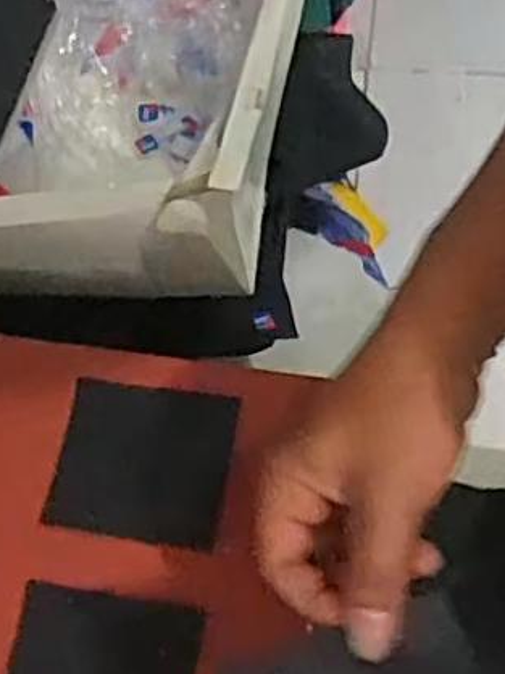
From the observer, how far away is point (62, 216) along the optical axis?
1.945 ft

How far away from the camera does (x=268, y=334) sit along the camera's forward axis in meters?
0.77

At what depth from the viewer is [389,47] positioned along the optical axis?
1.54 m

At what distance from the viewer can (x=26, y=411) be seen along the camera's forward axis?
1.808 ft

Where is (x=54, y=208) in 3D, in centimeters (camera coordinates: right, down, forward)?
(-12.5, -8.1, 59.2)

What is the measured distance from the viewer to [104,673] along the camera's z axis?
504 mm

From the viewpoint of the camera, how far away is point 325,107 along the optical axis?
855mm

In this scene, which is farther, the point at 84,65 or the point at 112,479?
the point at 84,65

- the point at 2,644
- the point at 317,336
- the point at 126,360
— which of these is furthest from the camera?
the point at 317,336

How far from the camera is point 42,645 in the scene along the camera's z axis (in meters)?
0.51

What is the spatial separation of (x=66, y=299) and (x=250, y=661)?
0.32 meters

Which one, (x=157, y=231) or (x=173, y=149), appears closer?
(x=157, y=231)

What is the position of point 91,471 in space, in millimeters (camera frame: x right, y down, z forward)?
(-92, 77, 543)

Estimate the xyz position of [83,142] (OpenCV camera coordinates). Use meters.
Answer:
(-0.125, -0.143, 0.689)

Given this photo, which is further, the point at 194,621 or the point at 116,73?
the point at 116,73

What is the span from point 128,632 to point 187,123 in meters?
0.40

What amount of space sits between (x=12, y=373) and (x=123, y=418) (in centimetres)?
7.2

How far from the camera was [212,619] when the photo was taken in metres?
0.51

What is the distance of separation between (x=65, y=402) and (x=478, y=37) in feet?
4.14

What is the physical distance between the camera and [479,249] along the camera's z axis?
1.282 ft

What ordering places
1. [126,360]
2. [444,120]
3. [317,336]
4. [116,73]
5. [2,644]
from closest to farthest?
1. [2,644]
2. [126,360]
3. [116,73]
4. [317,336]
5. [444,120]

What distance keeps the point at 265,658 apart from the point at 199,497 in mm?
91

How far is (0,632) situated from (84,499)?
3.24 inches
